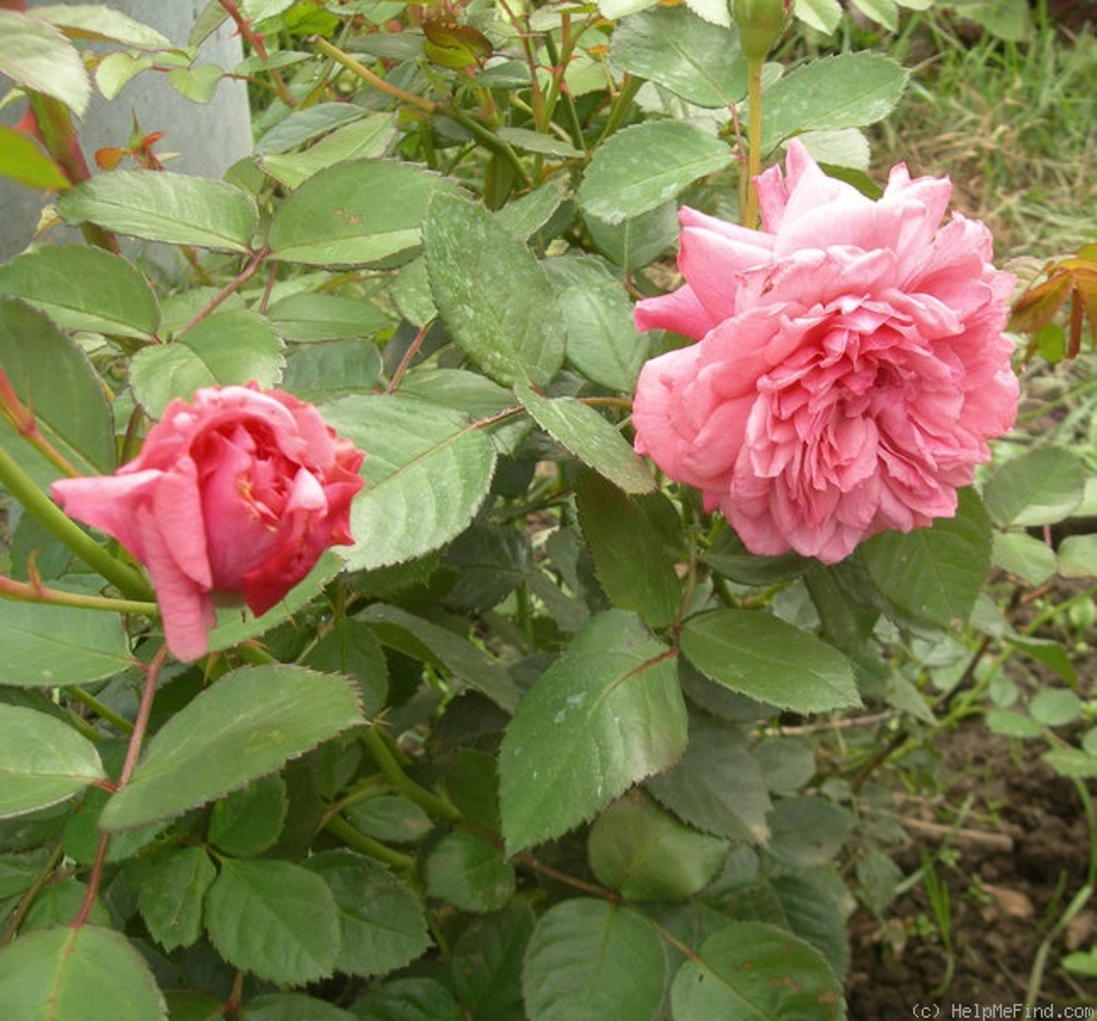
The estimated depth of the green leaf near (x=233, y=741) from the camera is 38.6 centimeters.
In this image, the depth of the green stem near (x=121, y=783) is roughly 40.7 centimeters.
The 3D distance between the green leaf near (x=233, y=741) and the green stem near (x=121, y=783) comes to 3.7 centimeters.
